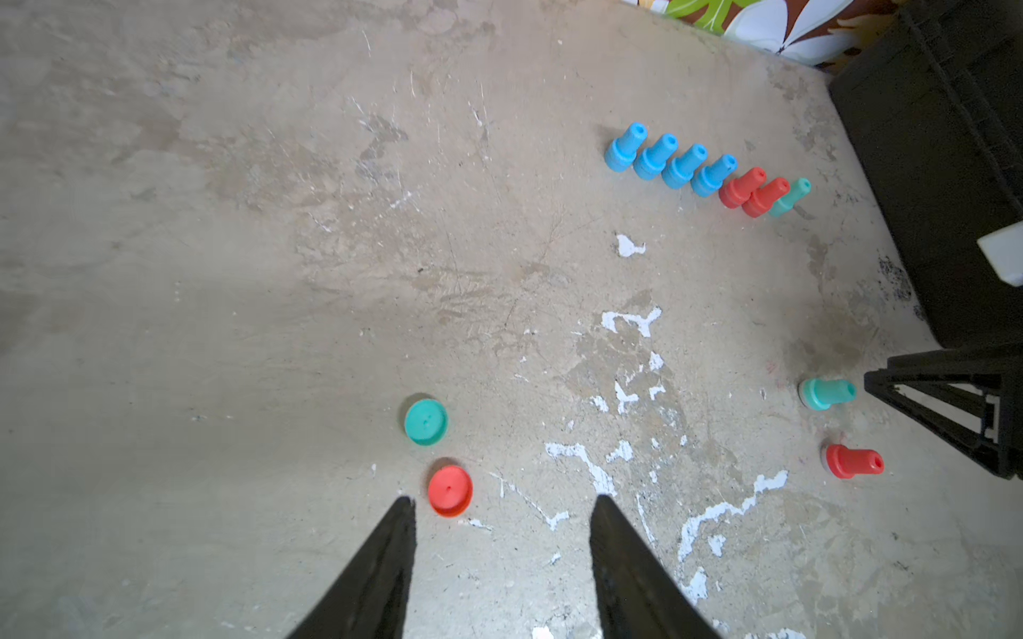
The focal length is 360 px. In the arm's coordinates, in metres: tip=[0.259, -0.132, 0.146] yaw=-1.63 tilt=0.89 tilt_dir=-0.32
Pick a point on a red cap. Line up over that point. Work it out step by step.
Red cap: pixel (451, 490)
Going straight down, the gripper lands at: (439, 490)
Gap right in the image ~ 0.007 m
Gap up in the image ~ -0.001 m
Image right, in the arm's axes = (cos(yaw), sin(yaw)) = (cos(-1.63), sin(-1.63)) = (-0.059, -0.998)
Image up, in the arm's axes = (-sin(yaw), cos(yaw)) = (0.998, -0.059)
Move = gap right * image right + gap up * image up = 0.007 * (-0.059, -0.998) + (-0.001) * (0.998, -0.059) = (-0.001, -0.007) m
Target = tip + move = (0.259, -0.132) + (-0.001, -0.007) = (0.258, -0.139) m
Length of the move = sqrt((-0.001)**2 + (-0.007)**2) = 0.007 m
Lined up before the move (within 0.02 m)? 0.007 < 0.02, so yes
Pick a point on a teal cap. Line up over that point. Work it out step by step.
Teal cap: pixel (425, 422)
Going straight down, the gripper lands at: (439, 490)
Gap right in the image ~ -0.011 m
Gap up in the image ~ 0.036 m
Image right, in the arm's axes = (cos(yaw), sin(yaw)) = (cos(-1.63), sin(-1.63)) = (-0.059, -0.998)
Image up, in the arm's axes = (-sin(yaw), cos(yaw)) = (0.998, -0.059)
Move = gap right * image right + gap up * image up = -0.011 * (-0.059, -0.998) + 0.036 * (0.998, -0.059) = (0.037, 0.009) m
Target = tip + move = (0.259, -0.132) + (0.037, 0.009) = (0.296, -0.123) m
Length of the move = sqrt(0.037**2 + 0.009**2) = 0.038 m
Lined up before the move (within 0.02 m)? 0.038 >= 0.02, so no
